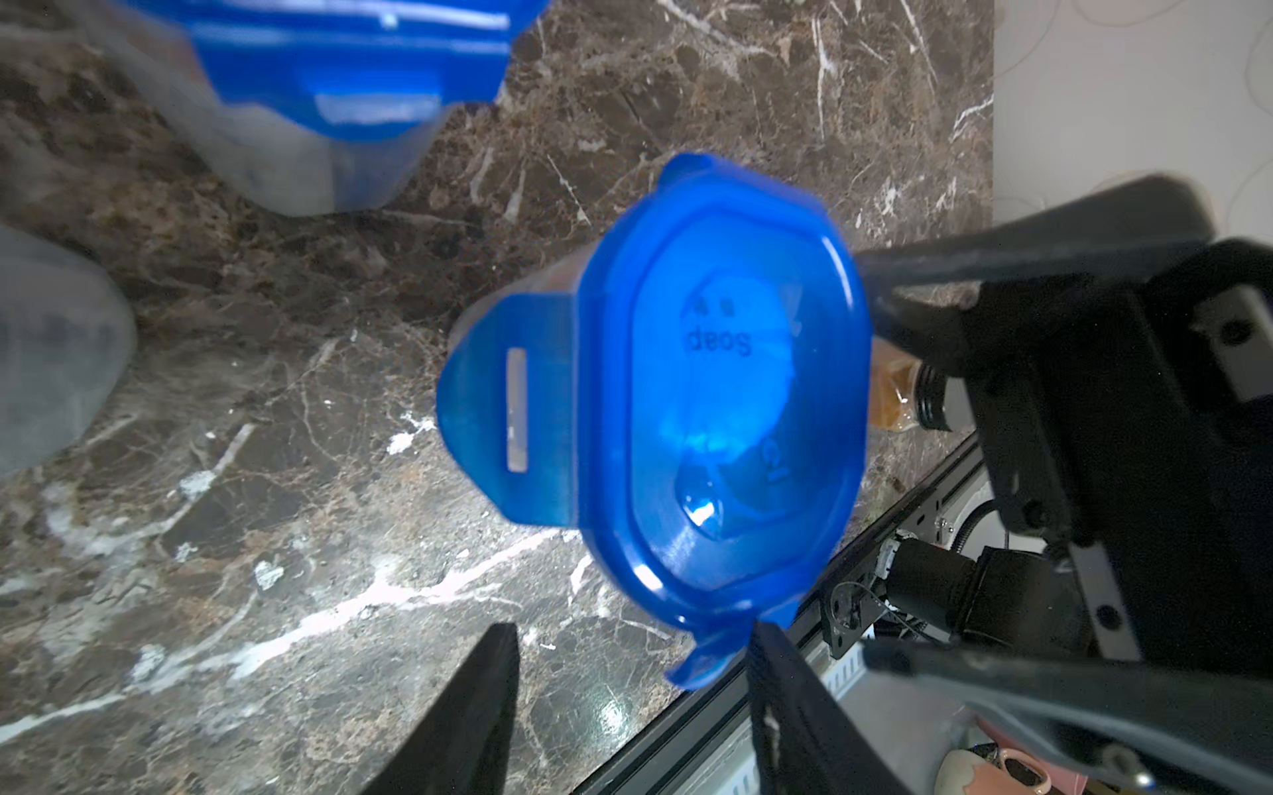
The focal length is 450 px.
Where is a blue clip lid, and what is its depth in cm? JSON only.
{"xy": [700, 366], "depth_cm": 8.3}
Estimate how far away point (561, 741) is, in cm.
25.1
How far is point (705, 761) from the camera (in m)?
0.316
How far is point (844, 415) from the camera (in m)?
0.105
